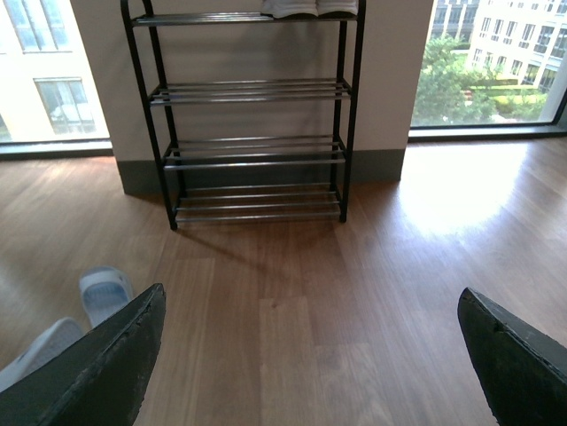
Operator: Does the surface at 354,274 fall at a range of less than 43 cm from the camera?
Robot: No
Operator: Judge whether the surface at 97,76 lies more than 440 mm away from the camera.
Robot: Yes
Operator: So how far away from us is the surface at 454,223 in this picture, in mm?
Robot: 1018 mm
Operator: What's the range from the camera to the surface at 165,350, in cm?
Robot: 68.0 cm
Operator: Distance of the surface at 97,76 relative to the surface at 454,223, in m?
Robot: 1.080 m
